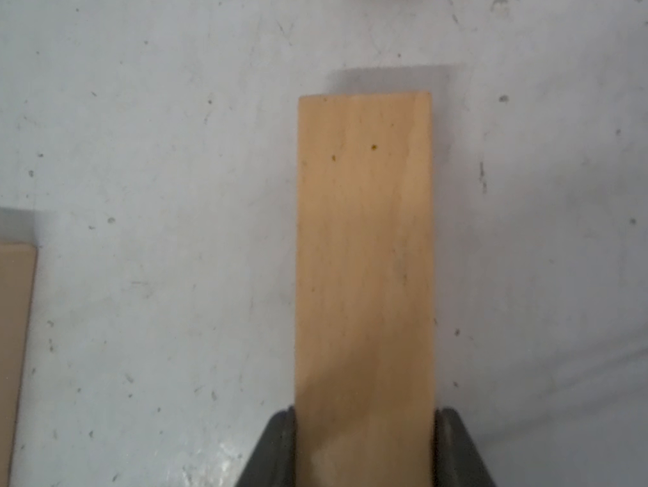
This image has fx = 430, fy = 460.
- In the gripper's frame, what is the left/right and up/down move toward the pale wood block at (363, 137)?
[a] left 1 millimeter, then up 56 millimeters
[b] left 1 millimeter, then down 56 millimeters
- [a] left 1 millimeter, then up 56 millimeters
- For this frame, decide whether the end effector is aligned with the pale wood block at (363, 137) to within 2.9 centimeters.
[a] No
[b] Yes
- [a] No
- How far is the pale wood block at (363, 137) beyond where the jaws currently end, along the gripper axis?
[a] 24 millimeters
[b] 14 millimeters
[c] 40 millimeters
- [a] 24 millimeters
